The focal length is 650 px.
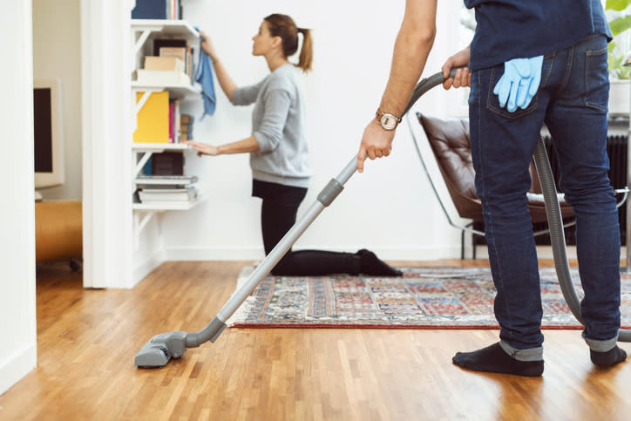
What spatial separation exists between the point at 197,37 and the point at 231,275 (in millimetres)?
1129

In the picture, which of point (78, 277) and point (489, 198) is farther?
point (78, 277)

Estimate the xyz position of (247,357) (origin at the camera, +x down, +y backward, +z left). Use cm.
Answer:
(37, -164, 17)

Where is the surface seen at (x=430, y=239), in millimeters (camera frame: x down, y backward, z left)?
(158, -3566, -629)

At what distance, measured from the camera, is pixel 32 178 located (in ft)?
5.19

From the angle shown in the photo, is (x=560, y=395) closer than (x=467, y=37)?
Yes

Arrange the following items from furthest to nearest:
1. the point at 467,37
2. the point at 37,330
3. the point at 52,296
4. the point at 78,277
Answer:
the point at 467,37 → the point at 78,277 → the point at 52,296 → the point at 37,330

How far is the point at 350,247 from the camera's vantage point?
3.55m

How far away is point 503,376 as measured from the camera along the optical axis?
4.84 feet

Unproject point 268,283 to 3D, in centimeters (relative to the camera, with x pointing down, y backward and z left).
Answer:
(30, -268, 19)

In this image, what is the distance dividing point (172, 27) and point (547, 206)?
1.94m

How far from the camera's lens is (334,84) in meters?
3.48

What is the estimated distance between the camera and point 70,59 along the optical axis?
335 centimetres

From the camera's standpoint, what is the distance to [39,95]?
2.99 m

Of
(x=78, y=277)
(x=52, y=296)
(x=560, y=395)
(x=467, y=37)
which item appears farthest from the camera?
(x=467, y=37)

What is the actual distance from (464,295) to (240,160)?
1516 mm

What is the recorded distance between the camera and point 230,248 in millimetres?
3510

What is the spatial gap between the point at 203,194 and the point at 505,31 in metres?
2.20

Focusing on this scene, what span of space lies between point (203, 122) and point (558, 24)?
7.87 feet

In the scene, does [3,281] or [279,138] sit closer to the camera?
[3,281]

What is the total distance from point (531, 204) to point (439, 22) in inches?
59.2

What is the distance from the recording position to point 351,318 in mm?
2055

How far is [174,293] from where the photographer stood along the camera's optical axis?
2.56 metres
